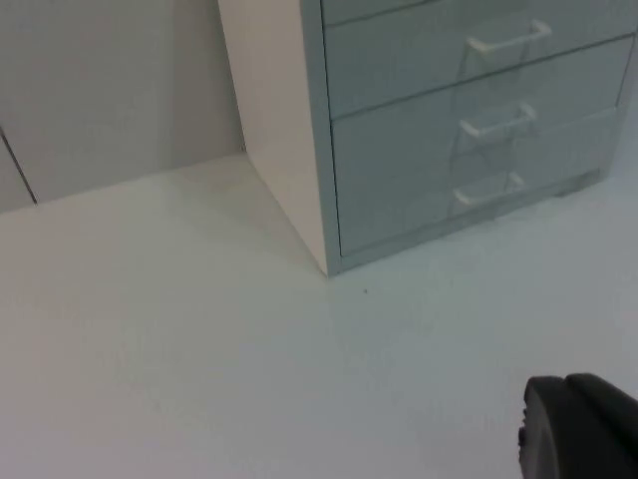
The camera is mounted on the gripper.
Of the cabinet located at 419,130 and point 532,446, which is a longer way from the camera?
Answer: the cabinet located at 419,130
